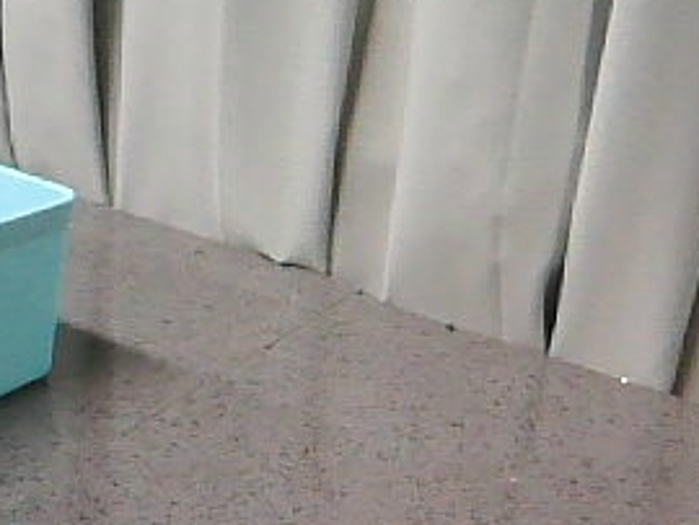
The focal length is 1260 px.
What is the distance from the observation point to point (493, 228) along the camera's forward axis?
0.757m

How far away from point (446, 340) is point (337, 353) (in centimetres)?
7.4

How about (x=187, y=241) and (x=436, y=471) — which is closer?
(x=436, y=471)

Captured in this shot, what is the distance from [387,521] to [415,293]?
0.788 ft

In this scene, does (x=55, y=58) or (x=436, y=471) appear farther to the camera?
(x=55, y=58)

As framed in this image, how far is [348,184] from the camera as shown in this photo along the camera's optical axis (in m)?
0.835

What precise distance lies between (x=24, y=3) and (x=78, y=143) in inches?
3.98

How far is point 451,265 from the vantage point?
782mm

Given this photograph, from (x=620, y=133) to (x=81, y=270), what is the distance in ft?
1.158

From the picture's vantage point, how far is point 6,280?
0.621 m

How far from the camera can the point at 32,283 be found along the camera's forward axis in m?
0.640

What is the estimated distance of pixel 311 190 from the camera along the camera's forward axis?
0.834 metres

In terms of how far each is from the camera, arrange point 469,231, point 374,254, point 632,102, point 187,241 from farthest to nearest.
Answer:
point 187,241 > point 374,254 > point 469,231 > point 632,102

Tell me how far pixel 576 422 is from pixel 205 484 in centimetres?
21.6

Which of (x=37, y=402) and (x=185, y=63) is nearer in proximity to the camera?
(x=37, y=402)

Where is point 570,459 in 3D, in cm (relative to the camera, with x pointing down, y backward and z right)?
(10.4, -66.1, 11.7)

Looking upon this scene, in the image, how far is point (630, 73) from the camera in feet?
2.238

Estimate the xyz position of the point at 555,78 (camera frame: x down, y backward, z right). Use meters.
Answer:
(-0.103, -0.710, 0.116)

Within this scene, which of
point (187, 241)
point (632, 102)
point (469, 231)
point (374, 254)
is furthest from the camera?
point (187, 241)

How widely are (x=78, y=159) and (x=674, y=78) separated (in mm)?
446

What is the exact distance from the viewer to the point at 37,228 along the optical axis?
627 millimetres

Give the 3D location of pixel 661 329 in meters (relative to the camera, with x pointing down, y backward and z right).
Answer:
(0.039, -0.735, 0.183)

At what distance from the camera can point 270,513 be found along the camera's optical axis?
1.932ft
